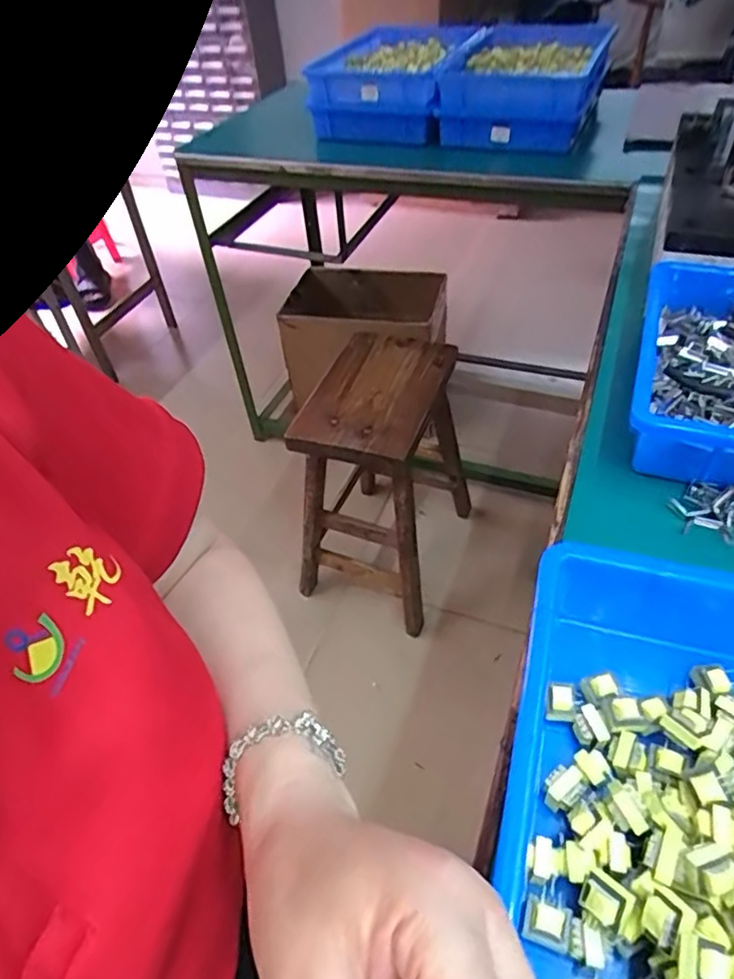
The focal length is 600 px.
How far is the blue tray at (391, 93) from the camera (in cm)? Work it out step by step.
Edge pixels: (317, 138), (476, 29)
Actual size ≈ 36.0 cm
Size in pixels = √((476 − 317)² + (138 − 29)²) = 193 px
Distance from the camera = focal length × actual size / size in pixels = 600 × 36.0 / 193 = 111.9 cm
